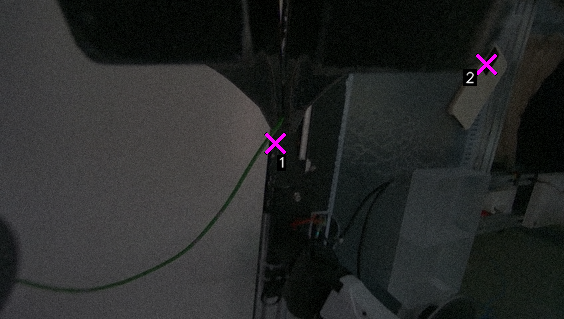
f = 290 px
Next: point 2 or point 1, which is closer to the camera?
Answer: point 1
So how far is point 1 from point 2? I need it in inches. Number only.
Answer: 18.5
